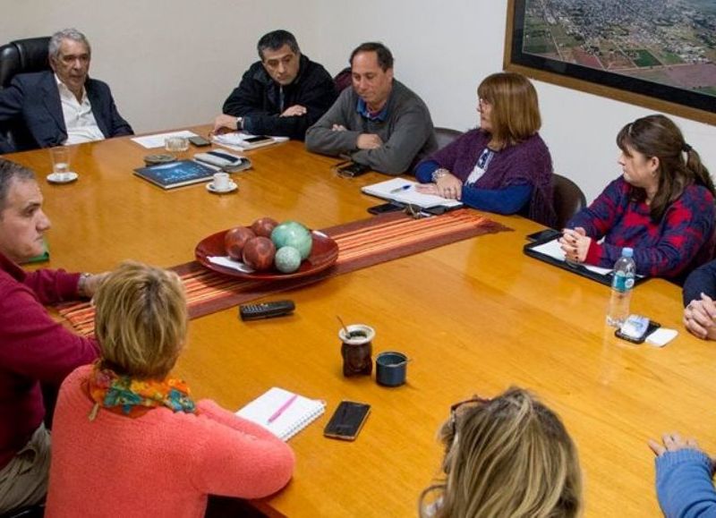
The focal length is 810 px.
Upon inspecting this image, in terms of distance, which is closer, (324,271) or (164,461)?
(164,461)

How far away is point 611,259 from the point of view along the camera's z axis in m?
2.41

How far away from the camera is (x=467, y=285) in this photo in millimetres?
2289

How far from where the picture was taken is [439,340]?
1986 millimetres

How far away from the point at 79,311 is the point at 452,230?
4.00 ft

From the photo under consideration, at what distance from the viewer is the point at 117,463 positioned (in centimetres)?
138

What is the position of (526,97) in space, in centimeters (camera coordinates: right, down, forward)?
(61, -59, 292)

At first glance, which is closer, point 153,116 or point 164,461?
point 164,461

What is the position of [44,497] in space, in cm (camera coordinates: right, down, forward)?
(-71, 54, 184)

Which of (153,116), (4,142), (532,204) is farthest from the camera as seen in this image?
(153,116)

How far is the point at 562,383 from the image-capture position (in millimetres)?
1814

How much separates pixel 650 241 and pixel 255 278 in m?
1.23

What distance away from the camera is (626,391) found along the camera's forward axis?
5.88 ft

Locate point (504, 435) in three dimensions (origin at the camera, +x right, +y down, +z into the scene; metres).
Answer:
(0.18, 0.22, 1.01)

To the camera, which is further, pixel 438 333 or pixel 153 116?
pixel 153 116

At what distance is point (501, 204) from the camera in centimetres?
286

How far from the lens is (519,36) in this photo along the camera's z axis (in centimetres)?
405

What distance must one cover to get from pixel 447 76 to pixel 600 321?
269 cm

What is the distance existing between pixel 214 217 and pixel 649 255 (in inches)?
55.7

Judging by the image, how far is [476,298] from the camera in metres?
2.21

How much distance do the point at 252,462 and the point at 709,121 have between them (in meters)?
2.71

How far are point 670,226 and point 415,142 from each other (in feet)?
4.05

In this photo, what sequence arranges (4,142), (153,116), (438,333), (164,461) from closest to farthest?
(164,461), (438,333), (4,142), (153,116)
